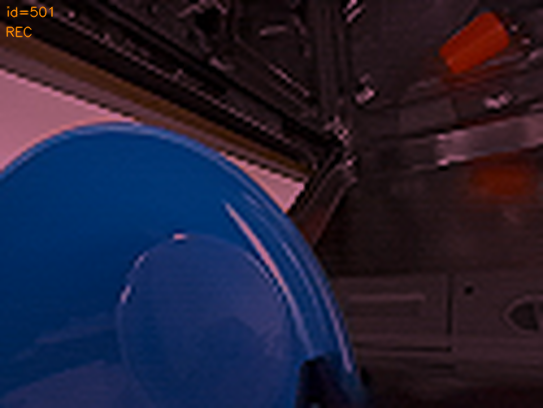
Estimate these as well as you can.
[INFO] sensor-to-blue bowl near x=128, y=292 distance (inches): 8.0
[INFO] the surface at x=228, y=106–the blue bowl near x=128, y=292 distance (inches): 14.2
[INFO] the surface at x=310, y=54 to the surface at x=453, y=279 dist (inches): 21.5
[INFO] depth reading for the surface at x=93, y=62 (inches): 14.8
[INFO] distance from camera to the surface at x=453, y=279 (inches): 11.3
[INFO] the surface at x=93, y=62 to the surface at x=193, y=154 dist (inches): 12.5
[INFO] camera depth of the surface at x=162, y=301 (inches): 7.7
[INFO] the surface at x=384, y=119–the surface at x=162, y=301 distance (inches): 21.6
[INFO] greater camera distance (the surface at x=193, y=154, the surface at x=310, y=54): surface at x=310, y=54
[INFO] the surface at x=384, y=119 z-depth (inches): 25.6
